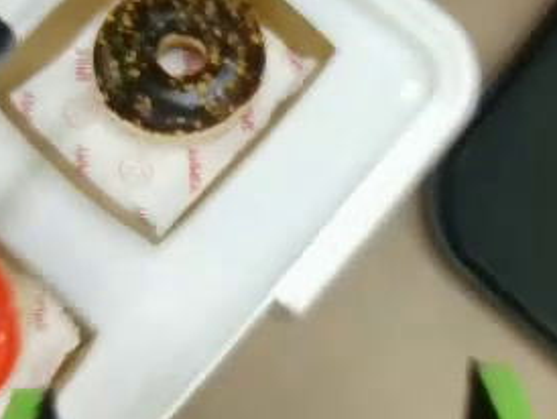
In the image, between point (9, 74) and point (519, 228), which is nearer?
point (9, 74)

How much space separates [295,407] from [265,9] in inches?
8.64

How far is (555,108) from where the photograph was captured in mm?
428

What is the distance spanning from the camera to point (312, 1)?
41.4 cm

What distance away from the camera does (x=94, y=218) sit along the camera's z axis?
390 millimetres

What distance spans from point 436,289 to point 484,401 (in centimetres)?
28.2

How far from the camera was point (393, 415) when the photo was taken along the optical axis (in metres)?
0.396

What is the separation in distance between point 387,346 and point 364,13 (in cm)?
18.8

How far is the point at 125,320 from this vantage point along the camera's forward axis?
1.262ft

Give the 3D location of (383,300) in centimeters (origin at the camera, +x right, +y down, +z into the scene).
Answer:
(5.8, 5.0, 40.3)

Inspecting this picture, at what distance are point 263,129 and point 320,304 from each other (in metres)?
0.100

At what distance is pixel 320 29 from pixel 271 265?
0.449 ft

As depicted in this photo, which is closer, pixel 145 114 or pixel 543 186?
pixel 145 114

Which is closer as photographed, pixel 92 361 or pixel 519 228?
pixel 92 361

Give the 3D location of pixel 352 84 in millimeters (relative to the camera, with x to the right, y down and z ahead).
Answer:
(43, -70, 412)

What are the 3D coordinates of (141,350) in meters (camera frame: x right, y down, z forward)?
(-0.072, 0.076, 0.383)

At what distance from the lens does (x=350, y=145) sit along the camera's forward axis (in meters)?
0.407

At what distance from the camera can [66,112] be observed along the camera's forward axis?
0.389 m

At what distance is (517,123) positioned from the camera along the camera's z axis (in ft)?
1.394

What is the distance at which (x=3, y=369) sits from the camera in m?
0.349

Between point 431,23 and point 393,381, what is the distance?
20.0cm
